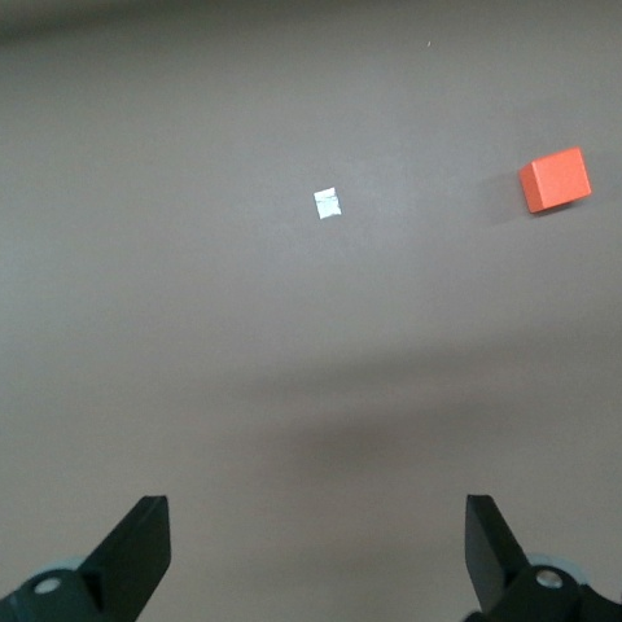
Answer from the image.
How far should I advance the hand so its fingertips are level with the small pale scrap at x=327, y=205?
407 mm
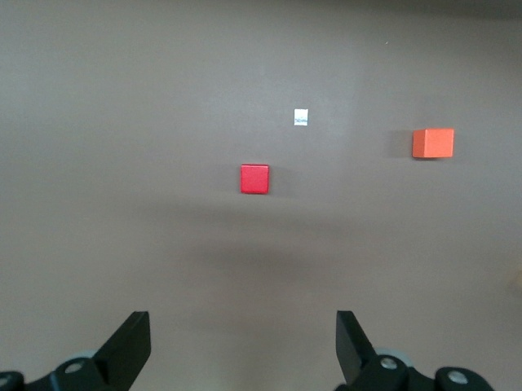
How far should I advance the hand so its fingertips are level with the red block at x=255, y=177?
403 mm
